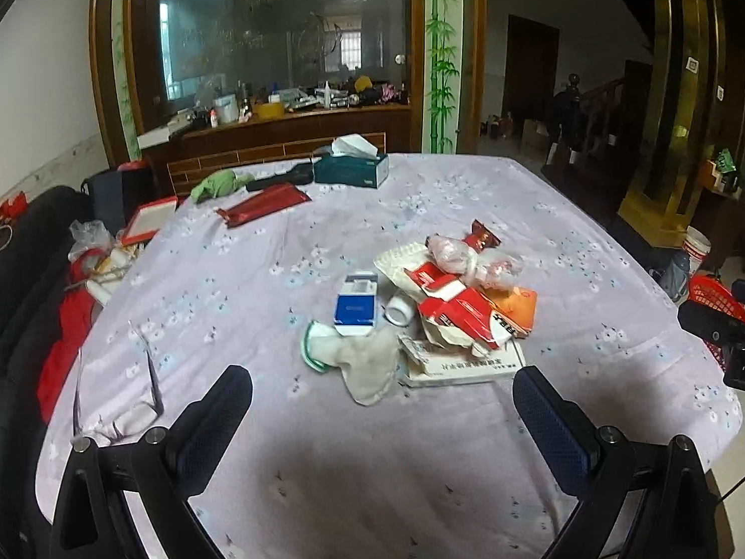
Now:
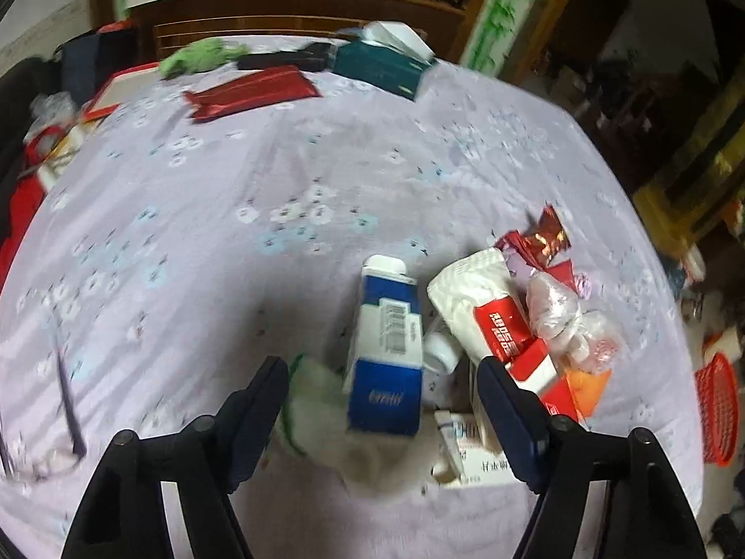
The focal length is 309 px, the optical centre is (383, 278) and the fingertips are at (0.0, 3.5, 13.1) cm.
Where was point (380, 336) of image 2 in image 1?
[351, 294]
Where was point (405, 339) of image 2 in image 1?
[366, 291]
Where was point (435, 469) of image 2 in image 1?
[408, 372]
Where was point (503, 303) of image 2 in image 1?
[427, 266]
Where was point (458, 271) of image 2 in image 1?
[395, 256]
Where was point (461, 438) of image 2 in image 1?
[423, 352]
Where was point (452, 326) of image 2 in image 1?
[394, 281]
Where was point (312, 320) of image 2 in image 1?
[323, 311]
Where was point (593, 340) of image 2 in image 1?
[487, 265]
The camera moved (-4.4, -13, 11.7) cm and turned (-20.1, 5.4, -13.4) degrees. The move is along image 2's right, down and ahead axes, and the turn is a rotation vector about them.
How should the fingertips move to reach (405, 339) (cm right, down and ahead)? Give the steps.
Match in image 1: (366, 291)
Lens distortion: small
With the camera's turn undone = (366, 291) rotated by (20.1, -5.4, 13.4) degrees = (345, 172)
Disparity in y = 172 - 339 = -167 px
Pixels from centre = 172 - 278 = -106 px
Depth = (focal length * move down - pixels from centre * move ahead) / disparity = (309 * (-13) - (-106) * 11.7) / (-167) = (-4017 - (-1240.2)) / (-167) = -2776.8 / (-167) = 16.6 cm
Right of the camera = (x - centre x) * depth / focal length = (405 - 383) * 16.6 / 309 = 1.2 cm
Down from the camera = (y - centre y) * depth / focal length = (339 - 278) * 16.6 / 309 = 3.3 cm
Offset = (right, down, depth) - fingertips = (1.2, 3.3, 16.6) - (0.0, 3.5, 13.1) = (1.2, -0.2, 3.5) cm
Between the fingers? no
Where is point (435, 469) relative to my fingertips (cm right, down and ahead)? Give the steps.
Match in image 1: (408, 372)
Lens distortion: too large to triangulate
Estimated depth: about 16.3 cm
Right of the camera: about 3.2 cm
Down from the camera: about 11.8 cm
Offset = (right, down, depth) - fingertips = (3.2, 11.8, 16.3) - (0.0, 3.5, 13.1) = (3.2, 8.3, 3.2) cm
Between the fingers? no
